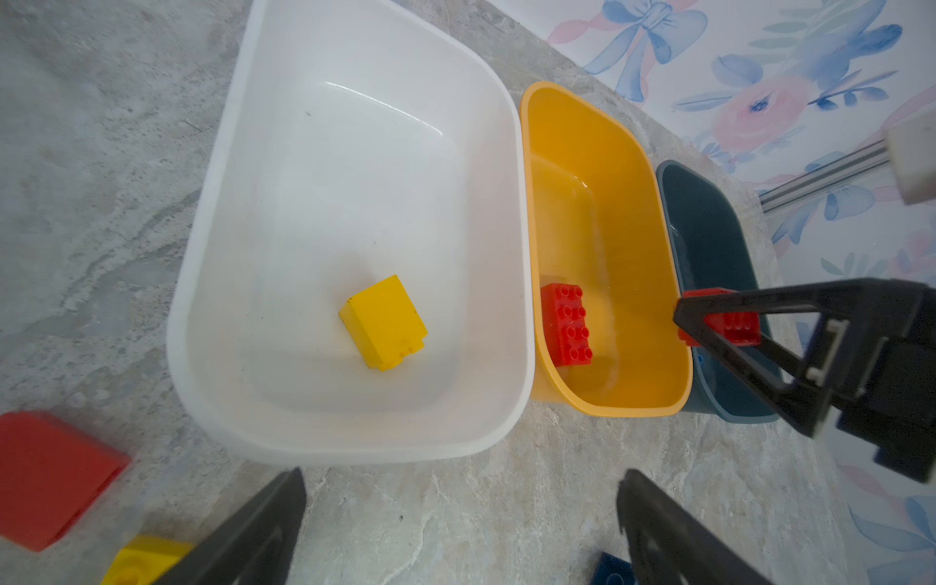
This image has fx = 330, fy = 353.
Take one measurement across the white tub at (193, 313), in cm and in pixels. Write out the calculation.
Actual size ≈ 16.6 cm
Edge pixels: (190, 233), (527, 233)
Size in pixels = 527 - 190 = 337 px
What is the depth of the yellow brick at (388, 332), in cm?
17.5
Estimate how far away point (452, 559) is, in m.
0.200
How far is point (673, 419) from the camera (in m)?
0.341
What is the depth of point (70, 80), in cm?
17.0
